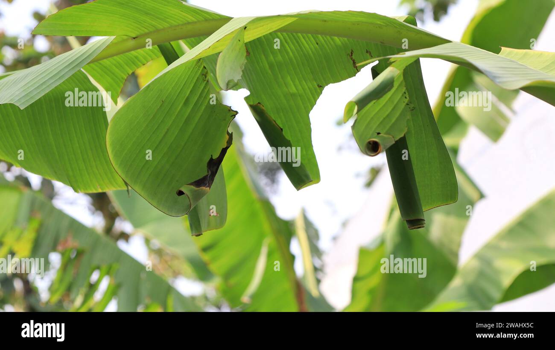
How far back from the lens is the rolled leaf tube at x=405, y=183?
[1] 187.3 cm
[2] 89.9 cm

2

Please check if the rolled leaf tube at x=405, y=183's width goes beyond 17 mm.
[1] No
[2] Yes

2

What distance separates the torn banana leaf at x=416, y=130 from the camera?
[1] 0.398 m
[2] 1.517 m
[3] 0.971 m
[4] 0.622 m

3

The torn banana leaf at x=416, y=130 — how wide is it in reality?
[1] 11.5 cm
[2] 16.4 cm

1

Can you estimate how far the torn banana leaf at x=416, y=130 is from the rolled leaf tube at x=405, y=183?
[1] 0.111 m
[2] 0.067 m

1

